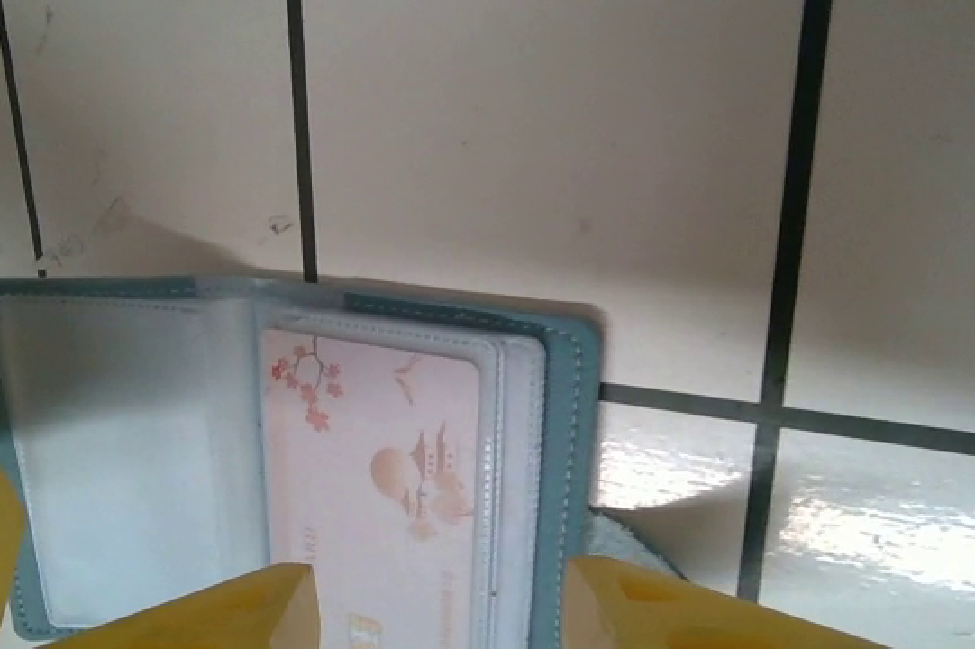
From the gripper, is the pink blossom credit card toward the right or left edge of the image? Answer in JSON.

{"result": "left"}

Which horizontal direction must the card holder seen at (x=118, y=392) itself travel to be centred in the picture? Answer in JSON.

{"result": "right"}

